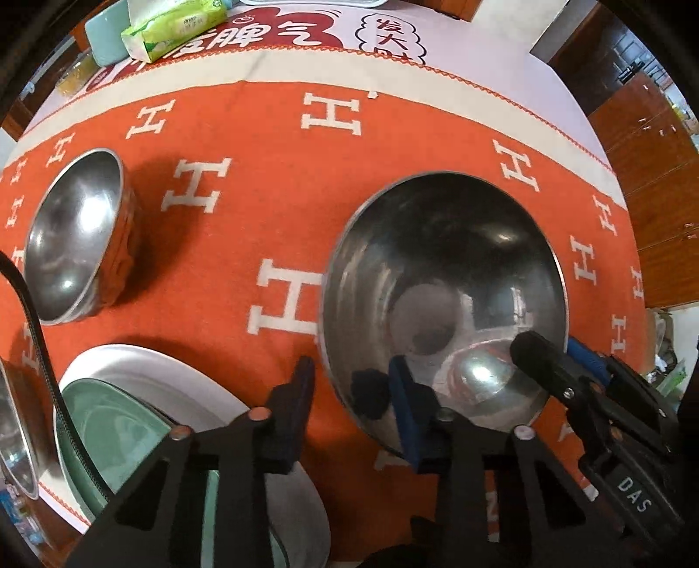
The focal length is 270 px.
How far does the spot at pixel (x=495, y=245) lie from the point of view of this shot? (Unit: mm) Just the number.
121
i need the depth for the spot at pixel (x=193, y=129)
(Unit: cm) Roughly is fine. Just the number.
16
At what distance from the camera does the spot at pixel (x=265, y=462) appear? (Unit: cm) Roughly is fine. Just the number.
6
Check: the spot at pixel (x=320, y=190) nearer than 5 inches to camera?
No
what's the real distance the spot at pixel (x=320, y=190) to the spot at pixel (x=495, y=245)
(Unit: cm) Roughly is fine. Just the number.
11
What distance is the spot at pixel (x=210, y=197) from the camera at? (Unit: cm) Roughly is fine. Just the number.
15
